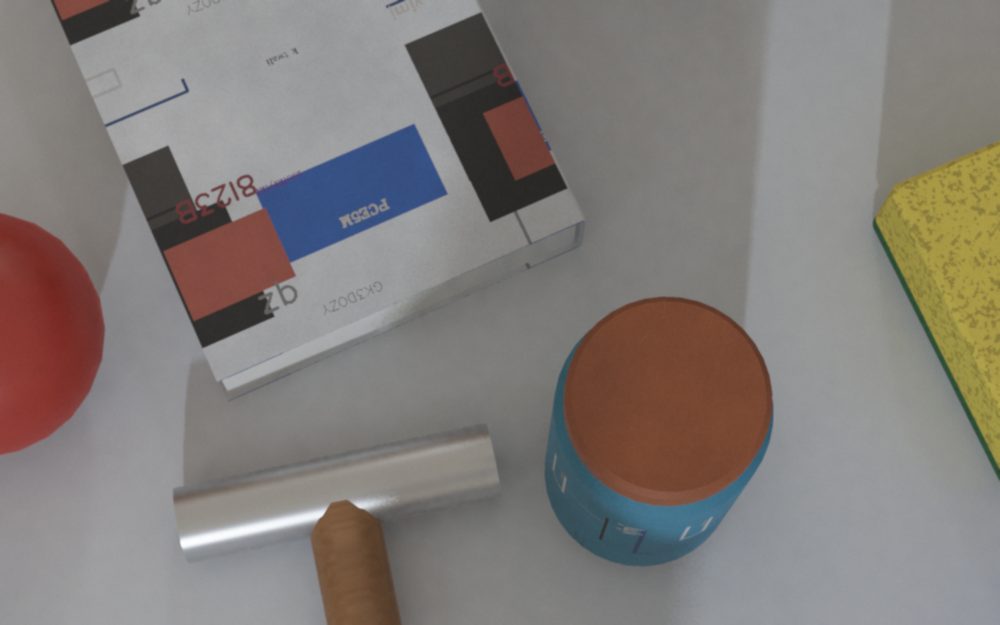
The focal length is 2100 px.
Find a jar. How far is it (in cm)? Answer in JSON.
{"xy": [656, 430], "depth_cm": 61.4}
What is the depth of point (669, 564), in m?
0.736
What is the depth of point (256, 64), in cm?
74.8
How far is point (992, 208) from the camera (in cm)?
72.7
